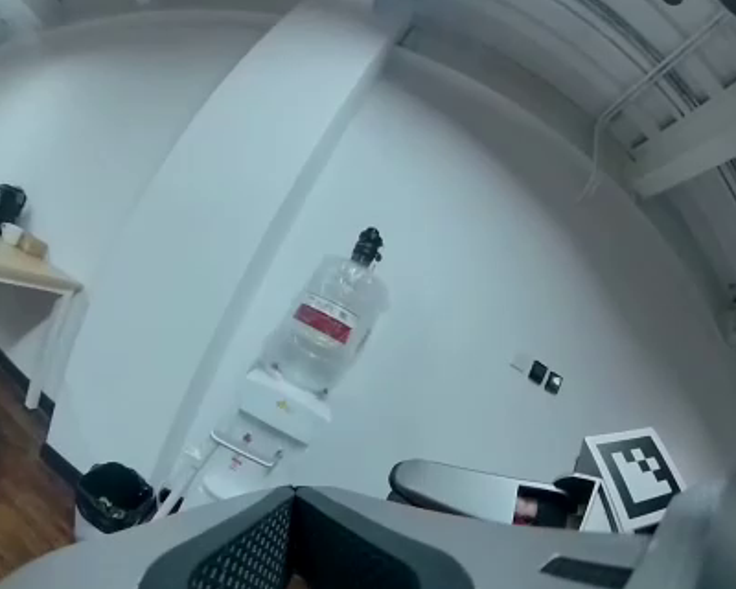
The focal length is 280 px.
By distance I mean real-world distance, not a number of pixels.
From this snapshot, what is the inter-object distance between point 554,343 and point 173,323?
1.72 meters

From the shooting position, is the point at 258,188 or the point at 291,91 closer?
the point at 258,188

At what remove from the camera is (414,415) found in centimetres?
114.1

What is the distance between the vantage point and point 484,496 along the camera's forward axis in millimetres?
135

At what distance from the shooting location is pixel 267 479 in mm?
735

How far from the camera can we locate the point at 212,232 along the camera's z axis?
0.86m

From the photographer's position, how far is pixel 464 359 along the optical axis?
1227 millimetres

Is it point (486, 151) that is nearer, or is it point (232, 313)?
point (232, 313)

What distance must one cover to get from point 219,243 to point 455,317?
3.296ft

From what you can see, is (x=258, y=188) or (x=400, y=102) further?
(x=400, y=102)

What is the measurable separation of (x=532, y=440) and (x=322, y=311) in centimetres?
125.5

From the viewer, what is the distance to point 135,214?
812 mm

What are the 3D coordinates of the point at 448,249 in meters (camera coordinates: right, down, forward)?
(0.363, -0.206, 1.293)

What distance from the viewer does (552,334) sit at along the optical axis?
4.450ft

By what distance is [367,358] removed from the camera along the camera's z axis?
1.14 m

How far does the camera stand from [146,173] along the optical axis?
3.564ft

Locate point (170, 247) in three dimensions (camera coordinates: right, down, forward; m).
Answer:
(-0.678, -0.191, 0.819)

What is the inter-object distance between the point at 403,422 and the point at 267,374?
2.077 feet

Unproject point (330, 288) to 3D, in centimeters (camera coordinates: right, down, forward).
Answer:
(-12.1, -2.3, 90.4)

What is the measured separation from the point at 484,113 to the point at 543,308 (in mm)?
1099
